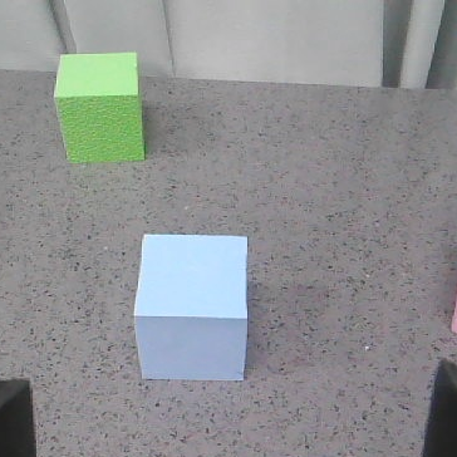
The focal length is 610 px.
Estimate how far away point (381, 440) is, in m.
0.337
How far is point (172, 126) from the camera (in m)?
0.536
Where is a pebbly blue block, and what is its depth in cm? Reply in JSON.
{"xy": [192, 281], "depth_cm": 33.2}
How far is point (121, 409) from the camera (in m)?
0.348
